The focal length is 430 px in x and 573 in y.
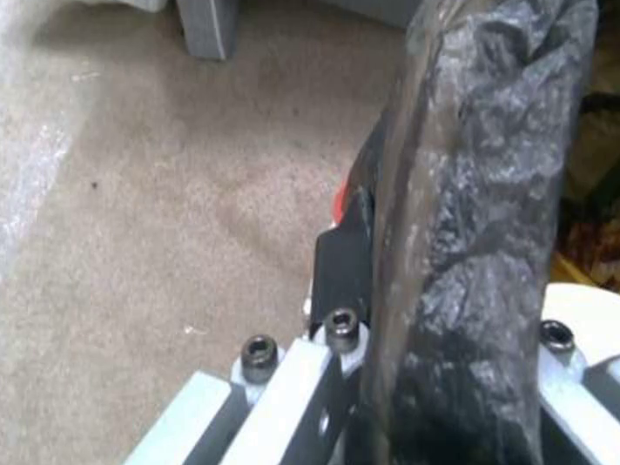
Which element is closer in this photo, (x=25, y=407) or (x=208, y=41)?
(x=25, y=407)

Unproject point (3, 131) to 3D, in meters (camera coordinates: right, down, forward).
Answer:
(-0.368, -0.092, 0.527)

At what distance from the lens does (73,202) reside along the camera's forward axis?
497mm

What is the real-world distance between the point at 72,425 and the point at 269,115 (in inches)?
13.28

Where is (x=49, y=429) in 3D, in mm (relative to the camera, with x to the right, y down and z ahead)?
(-236, 134, 405)

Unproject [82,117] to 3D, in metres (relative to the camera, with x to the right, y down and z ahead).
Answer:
(-0.284, -0.108, 0.543)

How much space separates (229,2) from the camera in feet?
1.871

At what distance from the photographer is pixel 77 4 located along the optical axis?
2.033 feet

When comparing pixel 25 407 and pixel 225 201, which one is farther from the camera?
pixel 225 201

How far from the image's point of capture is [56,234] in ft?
1.575

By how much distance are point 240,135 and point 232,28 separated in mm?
130

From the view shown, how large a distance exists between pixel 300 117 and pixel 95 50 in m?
0.291

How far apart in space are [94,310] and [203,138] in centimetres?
19.5

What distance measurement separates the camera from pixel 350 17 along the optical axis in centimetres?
64.8

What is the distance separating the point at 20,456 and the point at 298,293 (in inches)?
10.75

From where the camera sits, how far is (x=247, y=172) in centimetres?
52.7

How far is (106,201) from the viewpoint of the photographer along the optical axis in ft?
1.640

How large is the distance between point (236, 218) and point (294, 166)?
0.090 meters

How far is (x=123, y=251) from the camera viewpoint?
0.477 meters

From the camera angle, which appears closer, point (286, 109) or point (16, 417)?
point (16, 417)

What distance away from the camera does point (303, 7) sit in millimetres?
649
